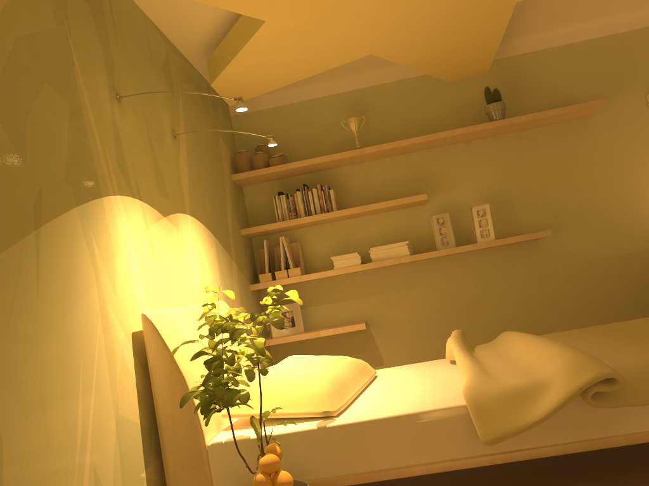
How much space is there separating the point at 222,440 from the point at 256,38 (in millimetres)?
1911

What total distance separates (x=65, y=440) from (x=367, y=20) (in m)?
2.31

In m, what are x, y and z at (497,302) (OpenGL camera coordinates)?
(1.25, -0.43, -4.06)

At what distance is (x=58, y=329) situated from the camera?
64.2 inches

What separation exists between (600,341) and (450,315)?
1690 mm

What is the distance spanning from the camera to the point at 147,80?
273 cm

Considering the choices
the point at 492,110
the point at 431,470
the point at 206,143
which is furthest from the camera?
the point at 492,110

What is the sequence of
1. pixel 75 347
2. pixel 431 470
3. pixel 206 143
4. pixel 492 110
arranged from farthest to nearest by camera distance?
1. pixel 492 110
2. pixel 206 143
3. pixel 431 470
4. pixel 75 347

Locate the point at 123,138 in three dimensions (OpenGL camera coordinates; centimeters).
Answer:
(-83, 43, -233)

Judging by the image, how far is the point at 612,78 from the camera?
4.06 metres

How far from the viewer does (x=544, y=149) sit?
4.08 meters

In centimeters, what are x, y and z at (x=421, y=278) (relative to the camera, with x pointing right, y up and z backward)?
(71, -26, -413)

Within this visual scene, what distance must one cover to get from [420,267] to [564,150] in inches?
52.7

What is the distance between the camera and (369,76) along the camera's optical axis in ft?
14.0

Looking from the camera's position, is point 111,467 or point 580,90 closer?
point 111,467

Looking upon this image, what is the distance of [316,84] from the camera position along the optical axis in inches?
169

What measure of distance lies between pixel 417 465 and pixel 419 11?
2.15 metres

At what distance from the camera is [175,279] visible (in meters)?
2.60

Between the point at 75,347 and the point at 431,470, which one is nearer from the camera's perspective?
the point at 75,347

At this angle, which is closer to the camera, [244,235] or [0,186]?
[0,186]

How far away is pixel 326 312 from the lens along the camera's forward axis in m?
4.19

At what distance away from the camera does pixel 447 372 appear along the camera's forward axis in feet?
8.38

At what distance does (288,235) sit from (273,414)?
2.25 meters
